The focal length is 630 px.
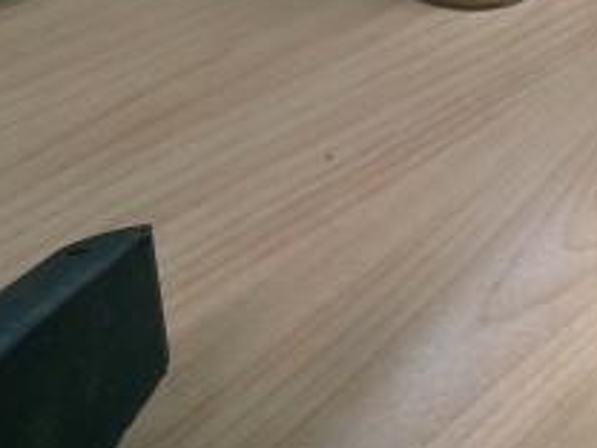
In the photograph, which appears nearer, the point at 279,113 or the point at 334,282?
the point at 334,282

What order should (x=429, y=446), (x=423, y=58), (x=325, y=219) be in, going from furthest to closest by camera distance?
(x=423, y=58)
(x=325, y=219)
(x=429, y=446)

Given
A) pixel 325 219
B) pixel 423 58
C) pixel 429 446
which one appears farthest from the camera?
pixel 423 58

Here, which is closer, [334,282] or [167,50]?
[334,282]

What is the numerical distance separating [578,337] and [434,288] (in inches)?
1.29

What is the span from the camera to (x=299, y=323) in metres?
0.14

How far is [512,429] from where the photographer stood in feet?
0.38

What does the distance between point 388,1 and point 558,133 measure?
8.4 centimetres

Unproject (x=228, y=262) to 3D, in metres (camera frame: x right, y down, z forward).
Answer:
(-0.016, 0.009, 0.150)

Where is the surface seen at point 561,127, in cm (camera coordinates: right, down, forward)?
(7.5, -2.7, 16.8)

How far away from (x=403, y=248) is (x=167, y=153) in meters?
0.07

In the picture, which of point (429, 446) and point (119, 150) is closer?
point (429, 446)

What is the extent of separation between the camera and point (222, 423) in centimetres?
12.6

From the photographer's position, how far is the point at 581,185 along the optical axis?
0.15 m

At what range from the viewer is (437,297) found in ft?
0.45

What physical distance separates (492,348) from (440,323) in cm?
1.2

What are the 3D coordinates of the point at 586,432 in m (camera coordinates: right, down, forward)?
(0.056, 0.040, 0.114)

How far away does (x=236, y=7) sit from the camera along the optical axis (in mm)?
221

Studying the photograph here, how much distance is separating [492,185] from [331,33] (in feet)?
0.27

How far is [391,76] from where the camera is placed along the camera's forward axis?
189 millimetres

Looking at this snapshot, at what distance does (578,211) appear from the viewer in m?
0.15

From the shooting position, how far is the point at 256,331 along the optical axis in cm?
13.7

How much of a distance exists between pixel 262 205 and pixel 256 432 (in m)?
0.06
